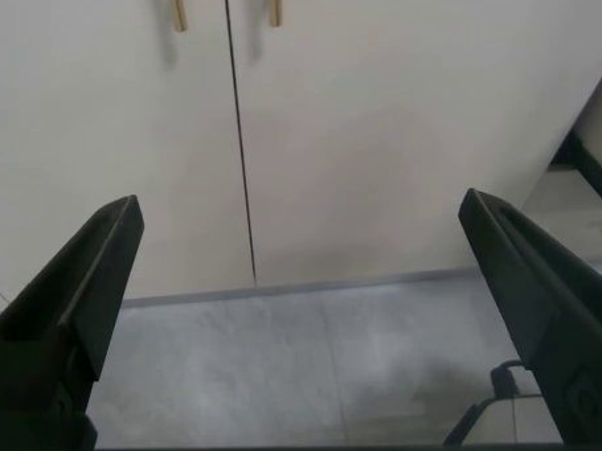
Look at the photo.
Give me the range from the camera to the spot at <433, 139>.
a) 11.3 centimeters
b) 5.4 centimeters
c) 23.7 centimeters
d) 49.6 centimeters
d) 49.6 centimeters

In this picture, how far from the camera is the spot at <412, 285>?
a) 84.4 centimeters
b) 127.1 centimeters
a) 84.4 centimeters

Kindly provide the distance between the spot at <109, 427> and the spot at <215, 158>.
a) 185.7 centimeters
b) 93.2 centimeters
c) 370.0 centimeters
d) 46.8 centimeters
d) 46.8 centimeters

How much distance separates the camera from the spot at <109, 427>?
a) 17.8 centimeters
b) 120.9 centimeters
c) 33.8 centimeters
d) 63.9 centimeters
d) 63.9 centimeters

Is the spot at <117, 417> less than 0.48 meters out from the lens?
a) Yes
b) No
b) No

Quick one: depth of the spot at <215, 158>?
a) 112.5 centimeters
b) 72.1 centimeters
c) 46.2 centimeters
c) 46.2 centimeters

